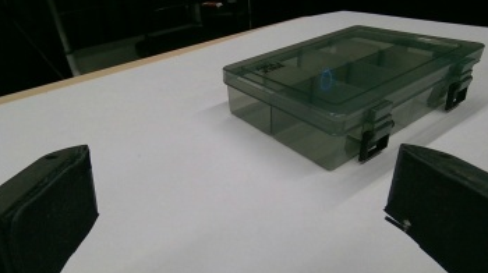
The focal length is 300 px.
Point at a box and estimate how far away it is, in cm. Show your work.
Position in the image: (356, 77)
Edge pixels: (253, 126), (481, 55)
Size in pixels = √((481 − 253)² + (126 − 55)²) = 239 px
Actual size ≈ 21.3 cm
Distance from the camera = focal length × actual size ÷ size in pixels = 300 × 21.3 ÷ 239 = 26.7 cm
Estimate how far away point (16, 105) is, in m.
0.38
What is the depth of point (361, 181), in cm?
20.8
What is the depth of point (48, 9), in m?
1.44
